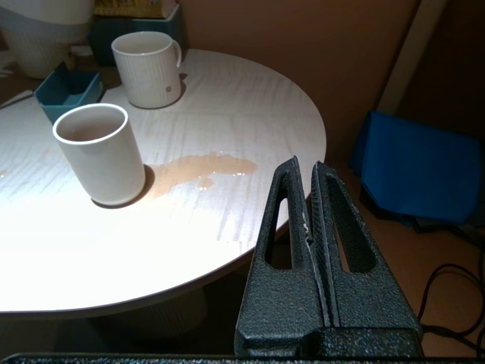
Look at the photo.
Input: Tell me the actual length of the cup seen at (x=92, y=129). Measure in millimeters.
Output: 116
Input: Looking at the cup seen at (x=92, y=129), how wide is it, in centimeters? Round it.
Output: 7
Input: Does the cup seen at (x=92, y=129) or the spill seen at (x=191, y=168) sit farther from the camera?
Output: spill
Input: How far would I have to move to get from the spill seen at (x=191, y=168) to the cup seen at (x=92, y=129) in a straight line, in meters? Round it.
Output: 0.13
